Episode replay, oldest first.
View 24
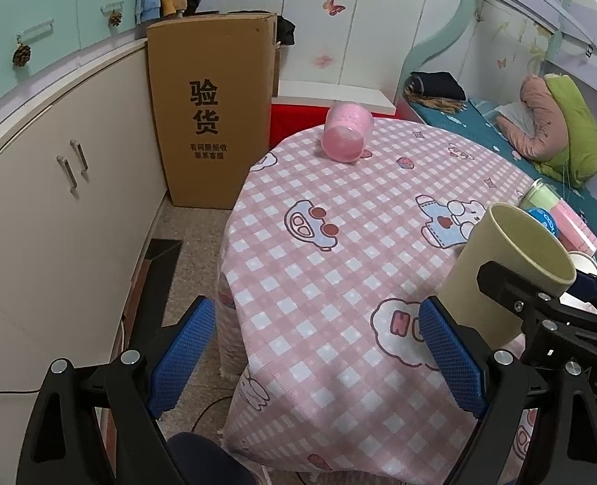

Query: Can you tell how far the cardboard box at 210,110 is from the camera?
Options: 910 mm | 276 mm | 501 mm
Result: 910 mm
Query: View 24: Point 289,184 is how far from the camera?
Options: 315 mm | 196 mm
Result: 315 mm
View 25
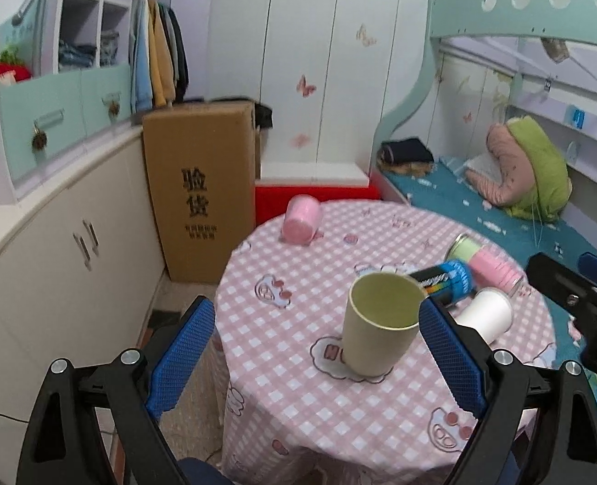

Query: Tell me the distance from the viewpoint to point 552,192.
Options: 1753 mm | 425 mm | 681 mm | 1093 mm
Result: 1093 mm
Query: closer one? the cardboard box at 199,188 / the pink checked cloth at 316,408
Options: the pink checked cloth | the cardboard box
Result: the pink checked cloth
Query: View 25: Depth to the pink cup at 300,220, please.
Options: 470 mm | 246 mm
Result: 470 mm
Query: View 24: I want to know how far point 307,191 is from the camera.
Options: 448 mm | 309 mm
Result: 309 mm
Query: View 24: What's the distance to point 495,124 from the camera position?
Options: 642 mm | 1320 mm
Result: 1320 mm
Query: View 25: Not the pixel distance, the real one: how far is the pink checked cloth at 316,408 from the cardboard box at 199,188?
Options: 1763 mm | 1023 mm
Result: 1023 mm
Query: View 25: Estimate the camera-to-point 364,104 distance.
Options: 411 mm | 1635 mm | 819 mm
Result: 1635 mm
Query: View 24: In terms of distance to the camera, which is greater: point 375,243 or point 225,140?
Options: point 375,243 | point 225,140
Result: point 225,140
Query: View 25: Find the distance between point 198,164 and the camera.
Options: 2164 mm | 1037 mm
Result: 1037 mm
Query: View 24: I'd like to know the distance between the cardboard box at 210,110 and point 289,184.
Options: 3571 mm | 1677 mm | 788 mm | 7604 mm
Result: 788 mm
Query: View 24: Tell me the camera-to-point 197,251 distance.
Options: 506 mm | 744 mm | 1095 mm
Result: 1095 mm
